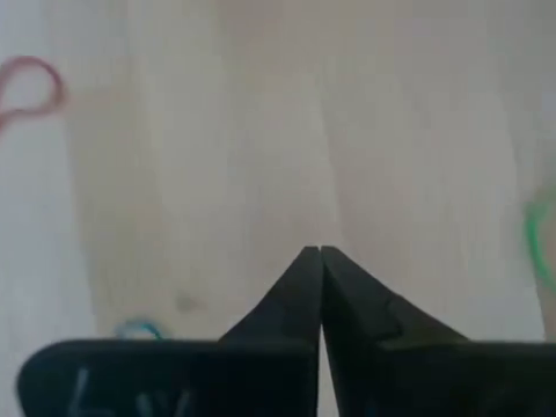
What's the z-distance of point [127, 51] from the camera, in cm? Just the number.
20.4
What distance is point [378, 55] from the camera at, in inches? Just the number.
7.7
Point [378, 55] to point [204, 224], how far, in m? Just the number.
0.126
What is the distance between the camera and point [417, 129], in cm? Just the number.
19.4
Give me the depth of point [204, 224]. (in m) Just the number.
0.202
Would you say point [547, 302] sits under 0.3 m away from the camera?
yes
